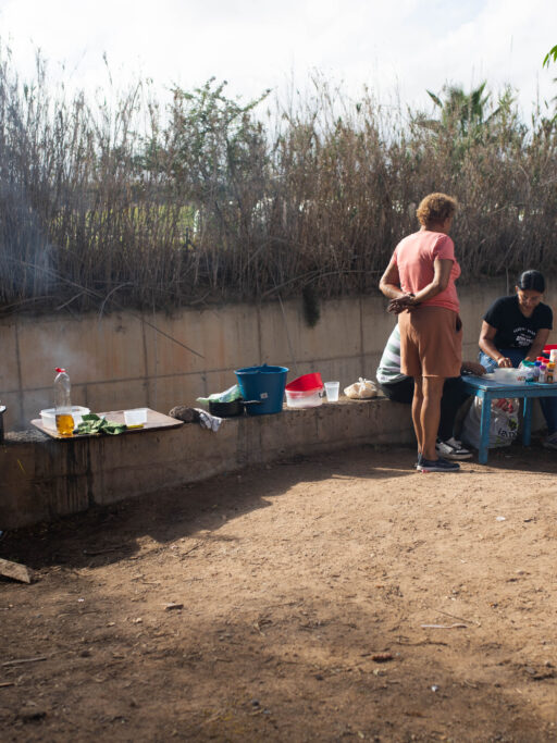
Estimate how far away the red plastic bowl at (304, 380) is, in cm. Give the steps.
Opposite edges: (285, 386), (322, 380)
Actual size: about 28.9 cm
Apparent size = sqrt((322 - 285)^2 + (386 - 380)^2) = 37 px
Focal length: about 770 px
Depth = focal length * actual size / apparent size = 770 * 28.9 / 37 = 601.4 cm
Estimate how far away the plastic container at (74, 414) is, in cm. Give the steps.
Opposite edges: (40, 418), (89, 413)
Actual size: about 32.7 cm
Apparent size = sqrt((89 - 40)^2 + (418 - 413)^2) = 49 px
Depth = focal length * actual size / apparent size = 770 * 32.7 / 49 = 513.9 cm
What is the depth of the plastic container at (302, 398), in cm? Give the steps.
Opposite edges: (285, 400), (324, 398)
Actual size: about 29.8 cm
Apparent size = sqrt((324 - 285)^2 + (400 - 398)^2) = 39 px
Depth = focal length * actual size / apparent size = 770 * 29.8 / 39 = 588.4 cm
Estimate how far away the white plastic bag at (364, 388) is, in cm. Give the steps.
Opposite edges: (343, 390), (380, 390)
Actual size: about 29.6 cm
Apparent size = 380 - 343 = 37 px
Depth = focal length * actual size / apparent size = 770 * 29.6 / 37 = 616.0 cm
